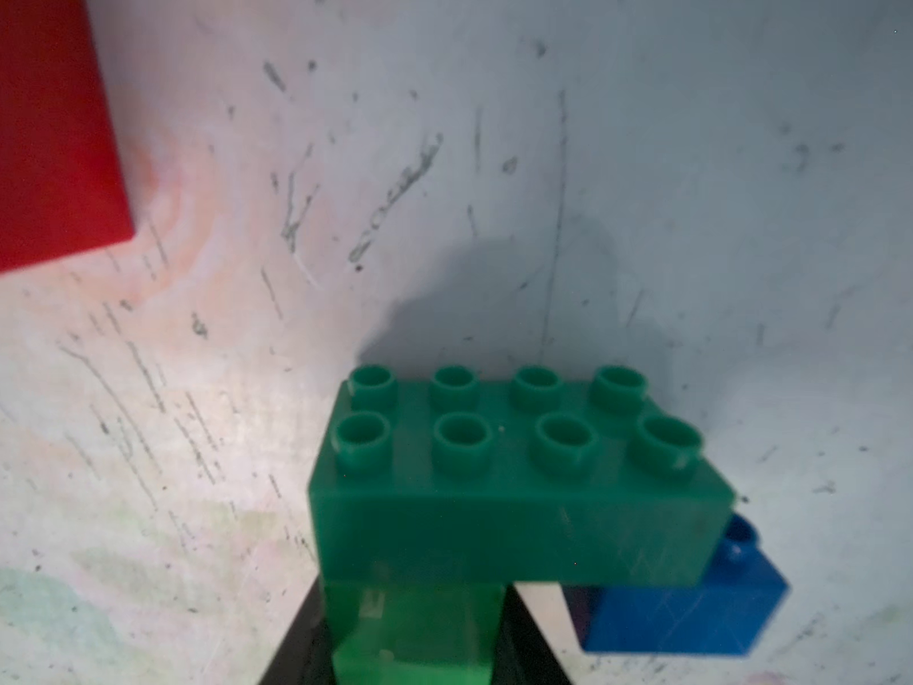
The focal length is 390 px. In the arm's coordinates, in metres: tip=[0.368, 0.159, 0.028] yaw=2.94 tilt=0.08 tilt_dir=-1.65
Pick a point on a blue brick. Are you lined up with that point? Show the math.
Blue brick: pixel (712, 617)
Spot straight below the gripper: (405, 573)
Gap right in the picture: about 0.060 m
Gap up in the picture: about 0.009 m, after correcting for the viewing angle (in raw pixels, the point is below the landing spot)
Picture right, in the arm's axes = (cos(yaw), sin(yaw)) = (cos(2.94), sin(2.94)) = (-0.980, 0.200)
Picture up, in the arm's axes = (-sin(yaw), cos(yaw)) = (-0.200, -0.980)
Move = gap right * picture right + gap up * picture up = 0.060 * (-0.980, 0.200) + 0.009 * (-0.200, -0.980) = (-0.061, 0.003) m
Target = tip + move = (0.368, 0.159) + (-0.061, 0.003) = (0.307, 0.162) m
Distance to move = sqrt((-0.061)^2 + 0.003^2) = 0.061 m
Lined up (within 0.02 m)? 0.061 >= 0.02, so no
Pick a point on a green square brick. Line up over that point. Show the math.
Green square brick: pixel (536, 476)
Spot straight below the gripper: (405, 573)
Gap right in the picture: about 0.020 m
Gap up in the picture: about 0.043 m
Picture right, in the arm's axes = (cos(yaw), sin(yaw)) = (cos(2.94), sin(2.94)) = (-0.980, 0.200)
Picture up, in the arm's axes = (-sin(yaw), cos(yaw)) = (-0.200, -0.980)
Move = gap right * picture right + gap up * picture up = 0.020 * (-0.980, 0.200) + 0.043 * (-0.200, -0.980) = (-0.028, -0.038) m
Target = tip + move = (0.368, 0.159) + (-0.028, -0.038) = (0.340, 0.121) m
Distance to move = sqrt((-0.028)^2 + (-0.038)^2) = 0.047 m
Already lined up (within 0.02 m)? 0.047 >= 0.02, so no
